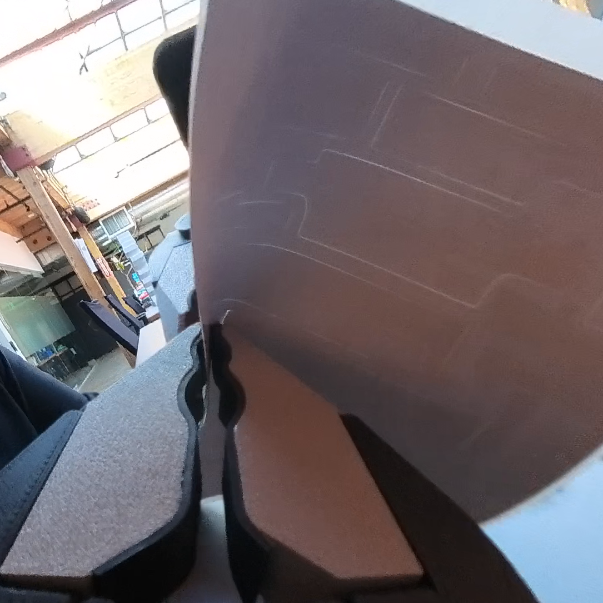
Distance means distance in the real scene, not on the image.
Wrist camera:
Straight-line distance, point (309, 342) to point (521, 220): 0.053 m.
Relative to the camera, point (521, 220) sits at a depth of 0.104 m.
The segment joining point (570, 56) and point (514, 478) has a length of 0.099 m.
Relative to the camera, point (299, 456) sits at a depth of 0.083 m.
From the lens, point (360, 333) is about 0.120 m away.
